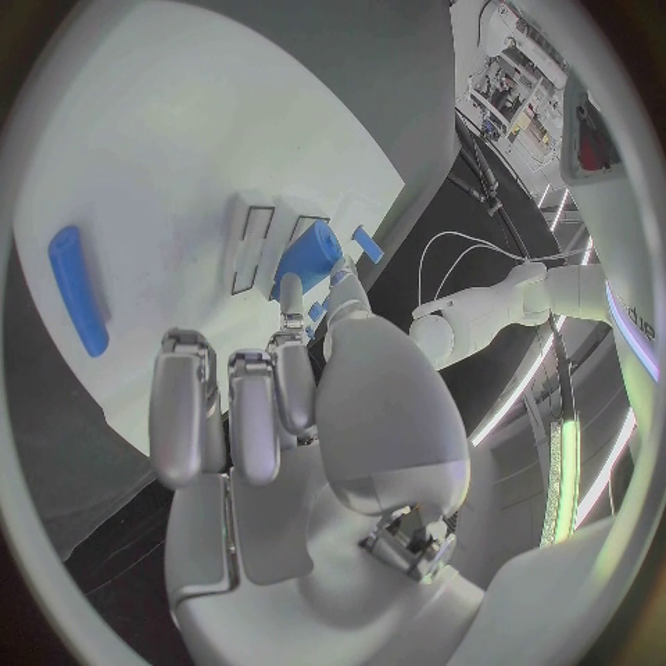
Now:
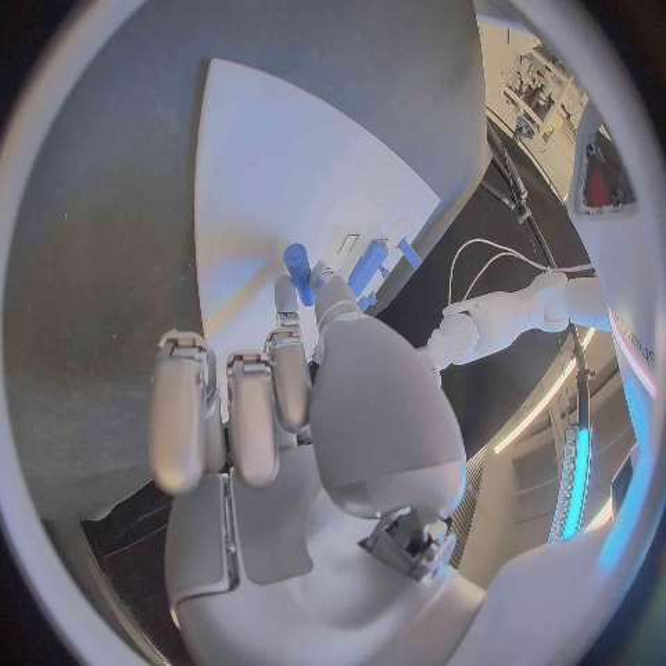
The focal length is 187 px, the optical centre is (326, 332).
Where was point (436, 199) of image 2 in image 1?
[400, 182]
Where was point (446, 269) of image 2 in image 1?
[413, 267]
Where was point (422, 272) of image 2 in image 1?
[389, 272]
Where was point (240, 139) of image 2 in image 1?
out of view
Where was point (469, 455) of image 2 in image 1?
hidden
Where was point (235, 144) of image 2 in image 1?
out of view
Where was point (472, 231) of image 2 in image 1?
[440, 225]
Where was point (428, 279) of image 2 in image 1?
[395, 279]
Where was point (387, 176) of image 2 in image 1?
[319, 124]
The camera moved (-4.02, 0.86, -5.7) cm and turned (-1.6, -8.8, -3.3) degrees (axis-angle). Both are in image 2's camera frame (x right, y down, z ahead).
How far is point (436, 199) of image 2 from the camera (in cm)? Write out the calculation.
Same point in image 1: (400, 182)
Lens distortion: too large to triangulate
Depth by eye: about 26.9 cm
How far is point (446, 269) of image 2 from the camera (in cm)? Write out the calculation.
Same point in image 1: (413, 267)
Lens distortion: too large to triangulate
Depth by eye: about 66.4 cm
